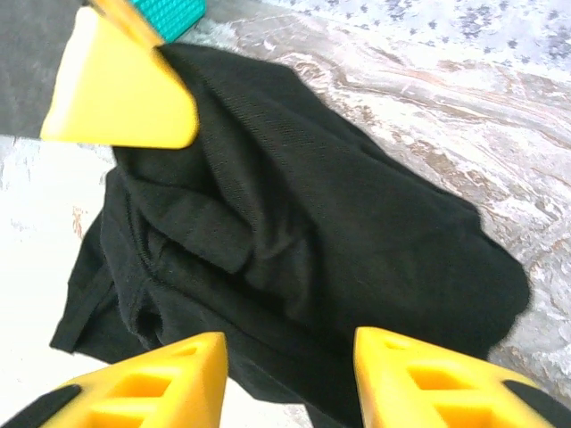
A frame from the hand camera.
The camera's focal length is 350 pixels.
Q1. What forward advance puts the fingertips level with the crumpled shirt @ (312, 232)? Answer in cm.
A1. 3.7 cm.

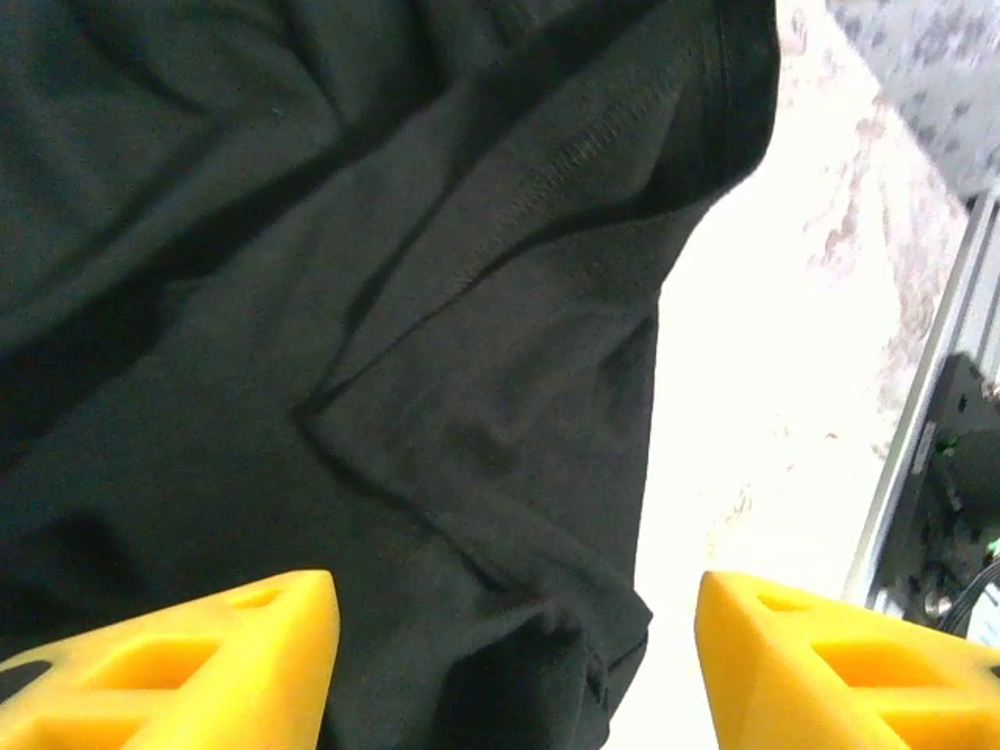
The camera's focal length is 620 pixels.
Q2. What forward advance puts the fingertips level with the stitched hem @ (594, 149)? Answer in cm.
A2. 11.3 cm.

